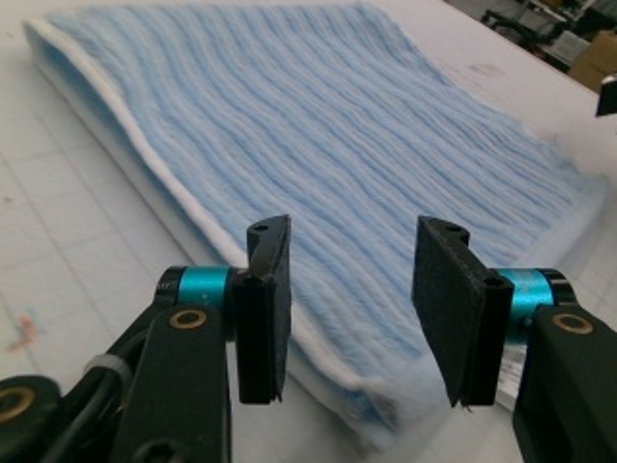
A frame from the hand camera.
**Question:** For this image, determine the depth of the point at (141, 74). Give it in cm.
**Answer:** 21.3 cm

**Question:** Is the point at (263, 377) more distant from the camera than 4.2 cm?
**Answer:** Yes

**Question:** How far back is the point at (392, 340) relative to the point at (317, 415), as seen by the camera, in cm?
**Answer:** 2.7 cm

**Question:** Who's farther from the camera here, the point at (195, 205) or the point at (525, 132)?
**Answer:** The point at (525, 132)

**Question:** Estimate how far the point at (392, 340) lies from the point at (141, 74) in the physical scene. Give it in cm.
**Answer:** 17.7 cm

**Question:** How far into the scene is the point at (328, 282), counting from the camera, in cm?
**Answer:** 16.3 cm

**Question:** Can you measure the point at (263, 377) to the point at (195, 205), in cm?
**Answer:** 10.3 cm

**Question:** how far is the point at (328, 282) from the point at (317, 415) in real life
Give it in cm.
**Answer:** 5.1 cm

